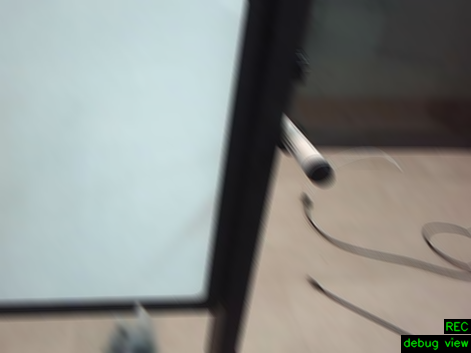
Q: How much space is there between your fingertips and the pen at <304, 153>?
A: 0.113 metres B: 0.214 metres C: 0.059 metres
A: B: 0.214 metres
